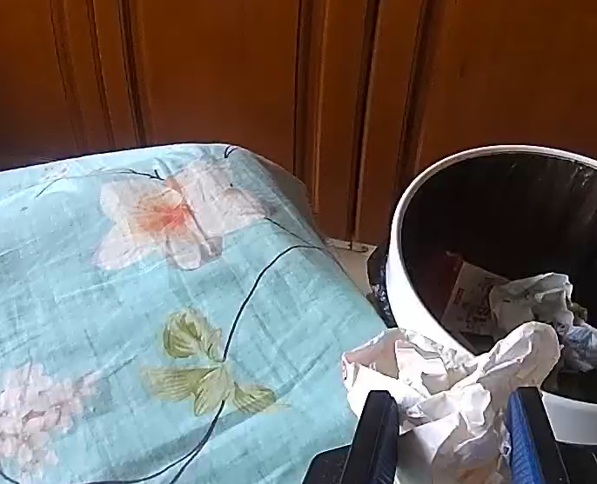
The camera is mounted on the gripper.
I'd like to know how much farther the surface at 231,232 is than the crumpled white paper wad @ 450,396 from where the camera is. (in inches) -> About 7.4 in.
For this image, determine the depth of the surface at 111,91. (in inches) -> About 33.5 in.
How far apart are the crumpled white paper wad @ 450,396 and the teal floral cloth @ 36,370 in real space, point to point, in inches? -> About 8.3 in.
